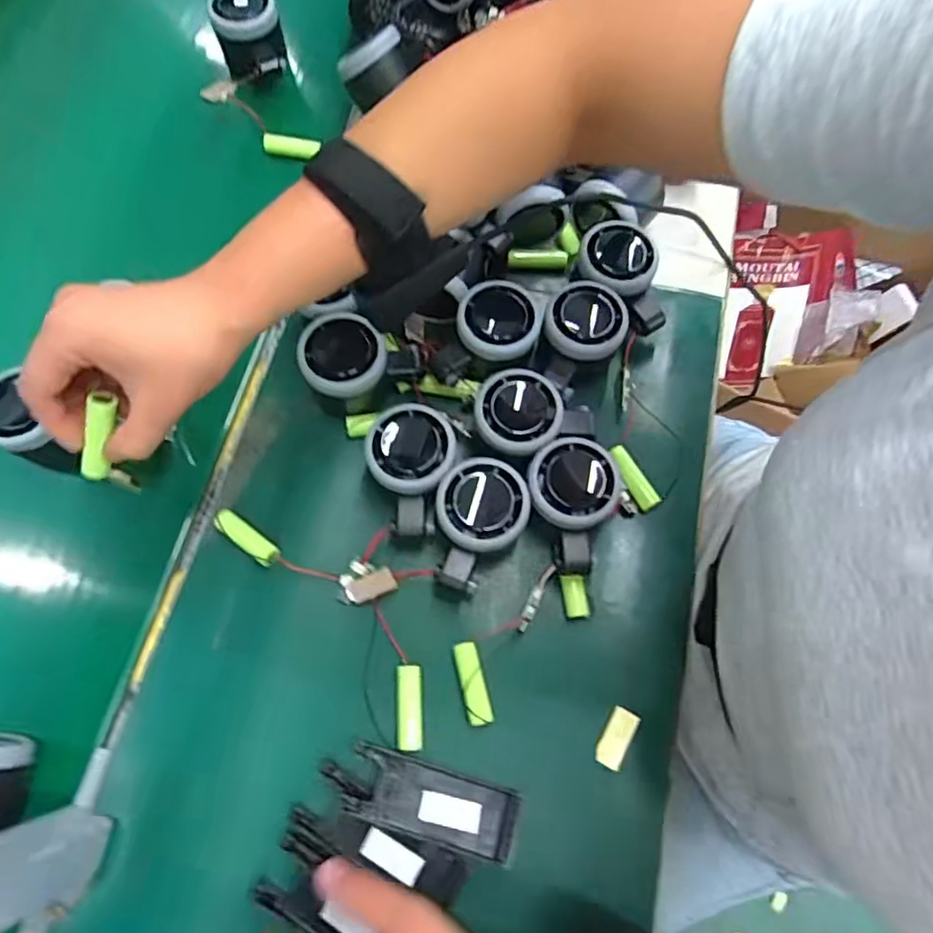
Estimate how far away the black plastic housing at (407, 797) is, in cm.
35.7
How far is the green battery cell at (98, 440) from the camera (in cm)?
32.5
